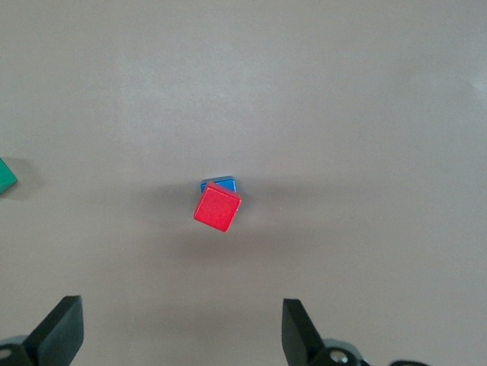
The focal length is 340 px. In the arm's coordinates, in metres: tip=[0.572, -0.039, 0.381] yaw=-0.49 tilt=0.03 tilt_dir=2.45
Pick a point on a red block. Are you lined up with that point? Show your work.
Red block: pixel (218, 206)
Going straight down, the gripper lands at: (203, 203)
Offset right in the image ≈ 0.020 m
Offset up in the image ≈ -0.004 m
Image right, in the arm's axes = (cos(yaw), sin(yaw)) = (cos(-0.49), sin(-0.49)) = (0.882, -0.471)
Image up, in the arm's axes = (-sin(yaw), cos(yaw)) = (0.471, 0.882)
Move = offset right × image right + offset up × image up = 0.020 × (0.882, -0.471) + (-0.004) × (0.471, 0.882) = (0.016, -0.013) m
Goal = tip + move = (0.572, -0.039) + (0.016, -0.013) = (0.588, -0.052) m
Distance to move = √(0.016² + (-0.013)²) = 0.021 m
Lined up (within 0.02 m)? 0.021 ≥ 0.02, so no
